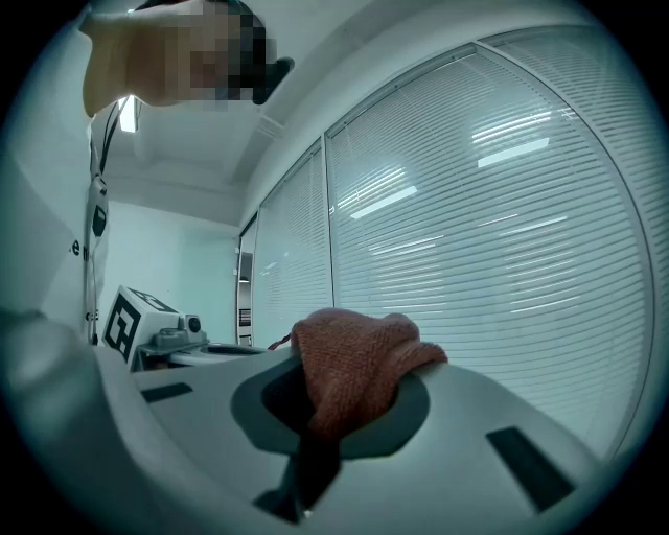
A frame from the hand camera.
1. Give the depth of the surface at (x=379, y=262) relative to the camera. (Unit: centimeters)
Approximately 53.7 cm
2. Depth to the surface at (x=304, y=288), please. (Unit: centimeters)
Approximately 81.2 cm
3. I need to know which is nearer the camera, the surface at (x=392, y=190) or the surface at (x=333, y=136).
The surface at (x=392, y=190)
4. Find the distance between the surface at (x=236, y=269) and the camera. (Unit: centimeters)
Approximately 205.2 cm
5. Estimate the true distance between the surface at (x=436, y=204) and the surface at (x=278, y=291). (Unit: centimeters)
Approximately 97.7 cm
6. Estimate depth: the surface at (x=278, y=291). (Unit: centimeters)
Approximately 101.0 cm
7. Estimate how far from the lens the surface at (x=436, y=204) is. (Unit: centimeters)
Approximately 41.4 cm
